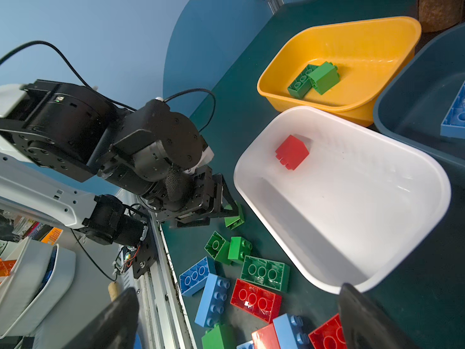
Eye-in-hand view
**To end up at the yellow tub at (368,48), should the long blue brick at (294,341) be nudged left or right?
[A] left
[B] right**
B

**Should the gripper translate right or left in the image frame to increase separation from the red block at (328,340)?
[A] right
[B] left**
B

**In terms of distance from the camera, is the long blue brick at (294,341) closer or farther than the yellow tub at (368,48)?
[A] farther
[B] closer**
B

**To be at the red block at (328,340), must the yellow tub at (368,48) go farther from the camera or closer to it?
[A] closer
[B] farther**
A

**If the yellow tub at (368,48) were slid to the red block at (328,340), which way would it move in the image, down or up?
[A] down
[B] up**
A

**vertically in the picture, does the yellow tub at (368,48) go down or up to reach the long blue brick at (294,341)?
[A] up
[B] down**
B

